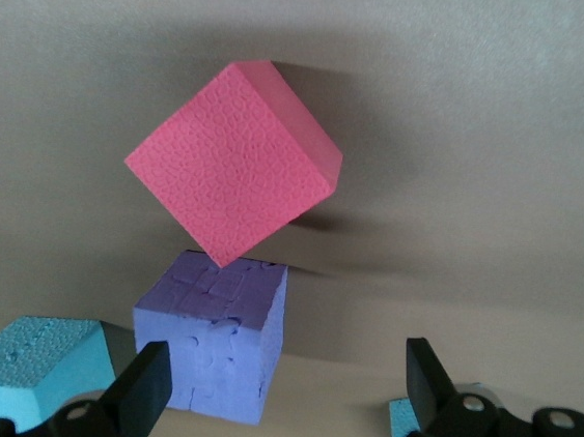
- After a 90-degree counterclockwise rotation of the image, is the light blue block near (42, 361) positioned below or above the purple block near (217, 316)?
= below
- If the image were flipped horizontally, which would be further left, the purple block near (217, 316) or the light blue block near (42, 361)?
= the purple block
